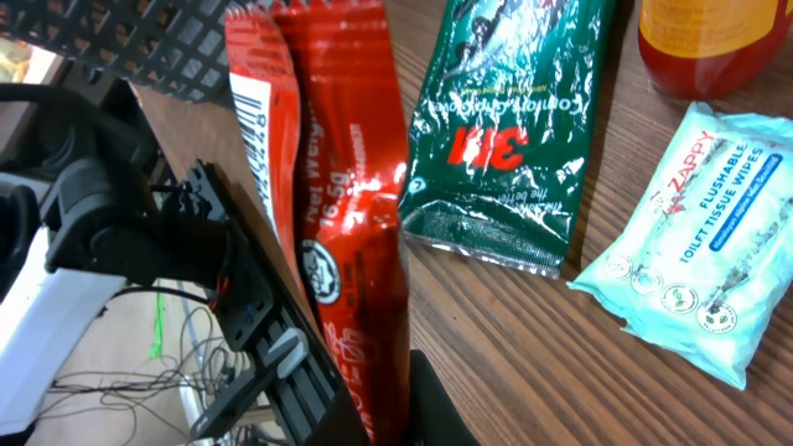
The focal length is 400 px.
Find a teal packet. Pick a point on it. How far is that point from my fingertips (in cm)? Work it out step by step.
Where the fingertips would meet: pixel (391, 369), depth ~ 9.5 cm
Teal packet: pixel (692, 274), depth ~ 18.6 cm
Ahead = object depth - fingertip depth = 18.6 - 9.5 = 9.1 cm
Right of the fingertips ~ 14.0 cm
Down from the fingertips ~ -1.0 cm
Total distance = sqrt(ahead**2 + right**2 + down**2) = sqrt(9.1**2 + 14.0**2 + (-1.0)**2) = 16.7 cm
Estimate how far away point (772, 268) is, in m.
0.17
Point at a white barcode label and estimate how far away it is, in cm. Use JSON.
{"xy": [249, 88], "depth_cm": 6.0}
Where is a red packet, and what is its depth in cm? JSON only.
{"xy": [353, 140], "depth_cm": 5.3}
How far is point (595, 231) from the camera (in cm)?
23.9
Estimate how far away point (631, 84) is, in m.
0.25
